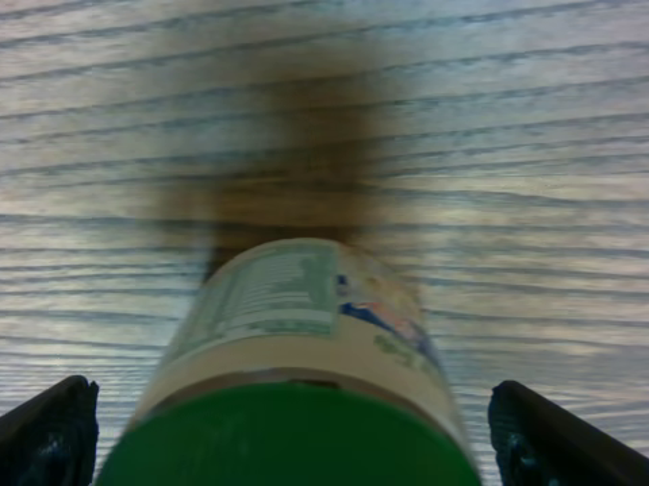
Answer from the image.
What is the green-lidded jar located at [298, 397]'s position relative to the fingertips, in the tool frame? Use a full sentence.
To bring the fingertips to the green-lidded jar located at [298, 397], the gripper must move 0.0 cm to the left, 2.8 cm up and 2.7 cm back.
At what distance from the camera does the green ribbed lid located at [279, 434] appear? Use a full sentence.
Looking through the camera, the green ribbed lid located at [279, 434] is about 5.5 cm away.
